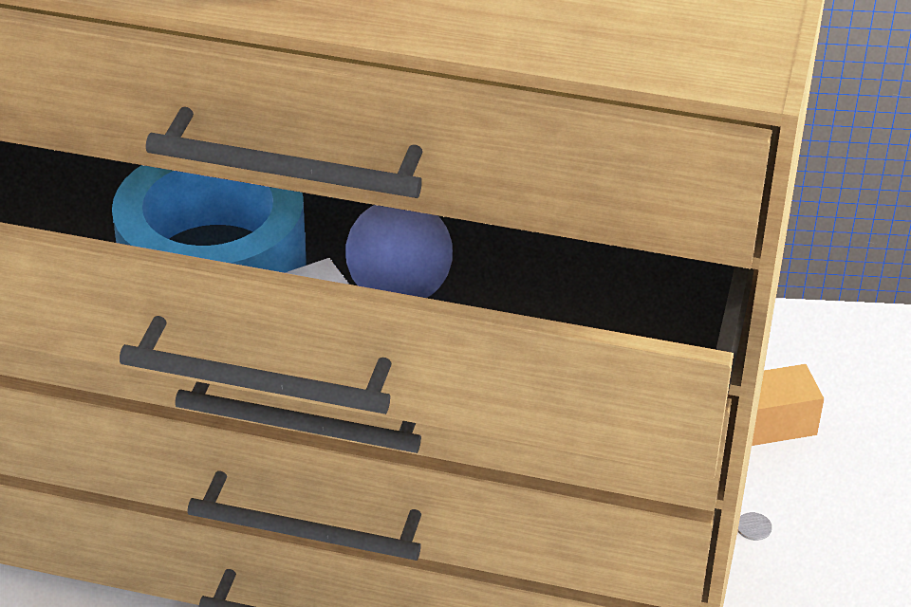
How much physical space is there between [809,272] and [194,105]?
1.001 meters

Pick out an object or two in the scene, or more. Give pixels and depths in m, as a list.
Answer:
- ball [399,251]: 1.131 m

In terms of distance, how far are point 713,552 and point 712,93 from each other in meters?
0.387

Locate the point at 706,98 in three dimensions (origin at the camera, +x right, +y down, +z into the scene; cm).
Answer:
(12.7, -10.4, 101.2)

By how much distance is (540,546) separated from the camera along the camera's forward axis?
4.088 ft

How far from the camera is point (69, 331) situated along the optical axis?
112.4 centimetres

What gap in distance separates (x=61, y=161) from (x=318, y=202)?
17.0 cm

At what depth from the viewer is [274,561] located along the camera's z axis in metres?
1.321

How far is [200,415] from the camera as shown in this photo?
125.7 centimetres

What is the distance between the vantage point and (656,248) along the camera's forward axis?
106.4 cm

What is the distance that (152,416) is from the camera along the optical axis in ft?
4.122

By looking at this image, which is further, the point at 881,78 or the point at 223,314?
the point at 881,78

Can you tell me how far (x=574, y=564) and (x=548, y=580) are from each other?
2.5 centimetres

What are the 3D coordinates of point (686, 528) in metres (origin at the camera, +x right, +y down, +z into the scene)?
(0.139, 0.136, 1.203)

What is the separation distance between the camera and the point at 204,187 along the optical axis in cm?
120.5

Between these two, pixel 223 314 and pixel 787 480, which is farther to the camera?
pixel 787 480

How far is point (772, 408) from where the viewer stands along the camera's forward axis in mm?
1483
